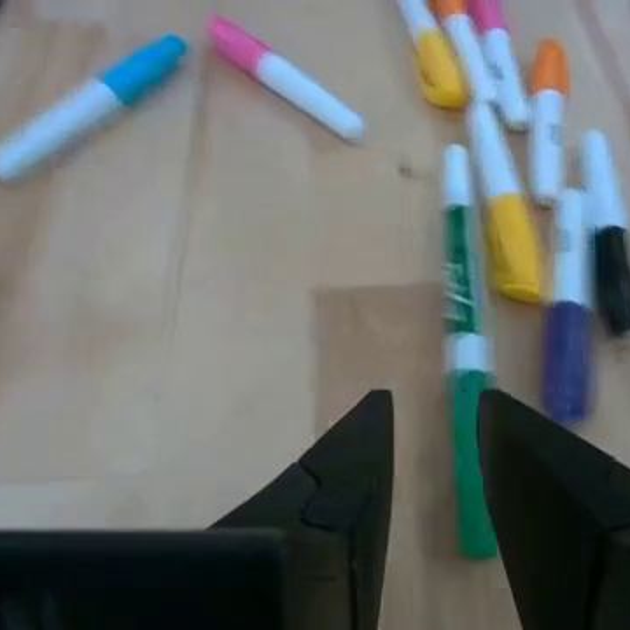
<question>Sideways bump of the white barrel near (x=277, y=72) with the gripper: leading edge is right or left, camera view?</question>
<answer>left</answer>
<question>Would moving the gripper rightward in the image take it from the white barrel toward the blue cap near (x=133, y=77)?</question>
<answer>no</answer>
